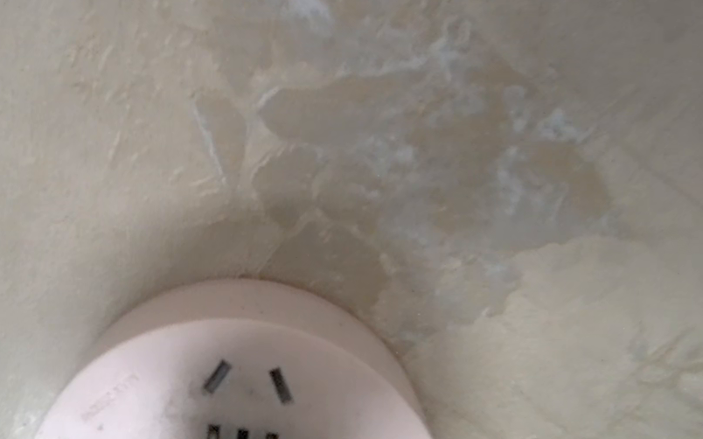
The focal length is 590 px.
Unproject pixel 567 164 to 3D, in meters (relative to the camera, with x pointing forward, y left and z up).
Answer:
(0.151, -0.047, 0.010)

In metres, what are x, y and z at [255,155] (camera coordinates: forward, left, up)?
(0.142, 0.024, 0.014)

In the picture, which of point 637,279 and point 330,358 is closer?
point 330,358

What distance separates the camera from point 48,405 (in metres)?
0.144

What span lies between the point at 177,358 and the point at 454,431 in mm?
76

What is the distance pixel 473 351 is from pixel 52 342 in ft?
0.359

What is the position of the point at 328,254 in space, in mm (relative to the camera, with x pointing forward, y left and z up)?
(147, 7, -8)

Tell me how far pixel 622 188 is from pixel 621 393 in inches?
1.92

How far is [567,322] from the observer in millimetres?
157

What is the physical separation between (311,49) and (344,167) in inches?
1.02

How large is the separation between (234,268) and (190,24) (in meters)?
0.054

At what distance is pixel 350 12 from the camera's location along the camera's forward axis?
14.0 cm

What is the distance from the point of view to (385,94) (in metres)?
0.143

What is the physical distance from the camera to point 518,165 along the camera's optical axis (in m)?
0.150

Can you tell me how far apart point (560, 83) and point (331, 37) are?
52mm

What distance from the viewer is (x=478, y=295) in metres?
0.154

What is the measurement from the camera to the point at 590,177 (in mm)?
152

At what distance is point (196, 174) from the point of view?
141 mm

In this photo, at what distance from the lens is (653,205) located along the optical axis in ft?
0.508

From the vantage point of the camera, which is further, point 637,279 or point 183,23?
point 637,279
